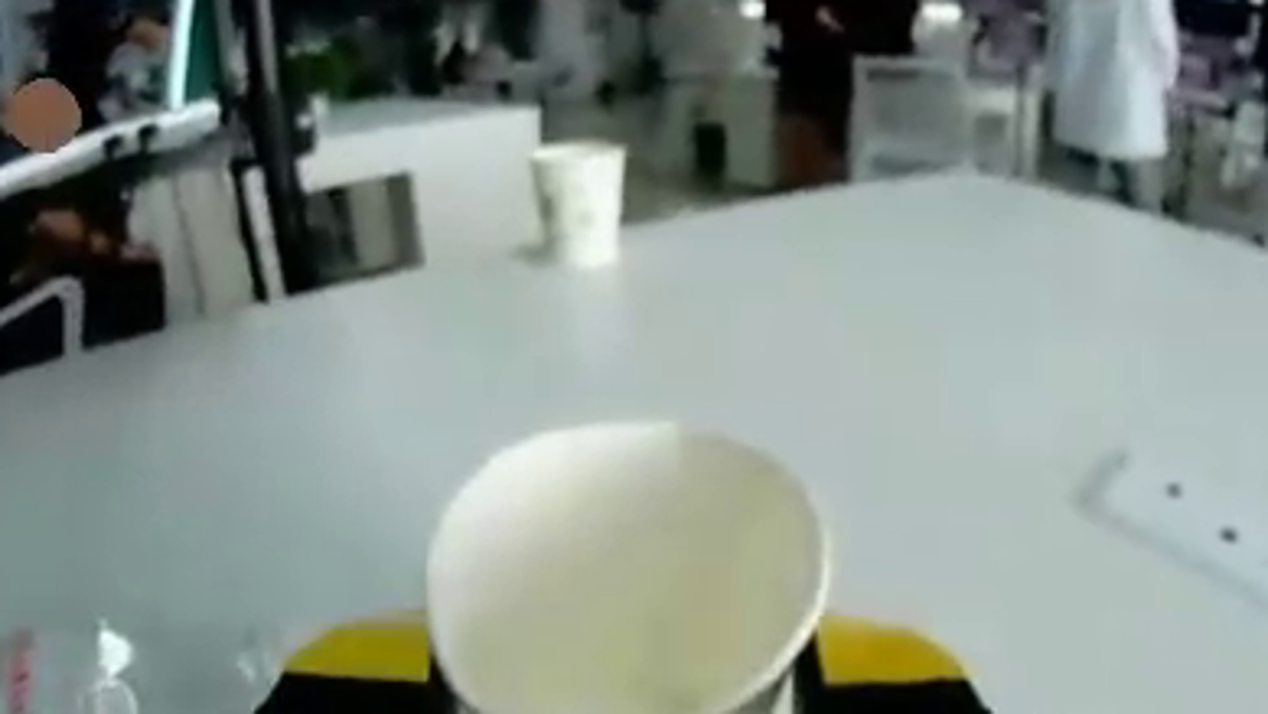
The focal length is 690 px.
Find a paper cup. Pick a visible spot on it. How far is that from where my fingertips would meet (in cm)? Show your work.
Where the fingertips would meet: at (673, 597), depth ~ 12.8 cm
Paper cup: at (578, 174), depth ~ 47.4 cm
Forward = object depth - fingertip depth = 47.4 - 12.8 = 34.6 cm
Right of the fingertips ~ -3.8 cm
Down from the fingertips ~ -15.4 cm
Total distance = sqrt(forward**2 + right**2 + down**2) = sqrt(34.6**2 + (-3.8)**2 + (-15.4)**2) = 38.1 cm
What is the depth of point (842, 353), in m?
0.349
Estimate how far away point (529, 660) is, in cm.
8.8
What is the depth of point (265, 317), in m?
0.438
